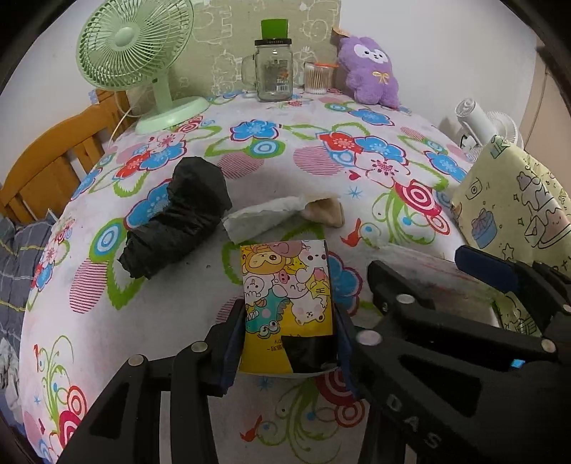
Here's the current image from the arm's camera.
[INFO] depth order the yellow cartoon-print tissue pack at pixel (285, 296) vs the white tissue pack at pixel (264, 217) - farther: The white tissue pack
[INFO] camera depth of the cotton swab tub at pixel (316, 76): 0.379 meters
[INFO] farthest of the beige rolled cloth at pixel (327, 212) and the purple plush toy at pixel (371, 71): The purple plush toy
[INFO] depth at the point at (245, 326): 0.096 meters
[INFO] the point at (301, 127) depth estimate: 0.278 meters
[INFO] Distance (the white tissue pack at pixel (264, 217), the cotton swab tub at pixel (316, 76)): 0.442 meters
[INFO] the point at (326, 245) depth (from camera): 0.124 meters
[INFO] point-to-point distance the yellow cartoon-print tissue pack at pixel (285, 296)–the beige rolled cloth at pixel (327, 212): 0.078 meters
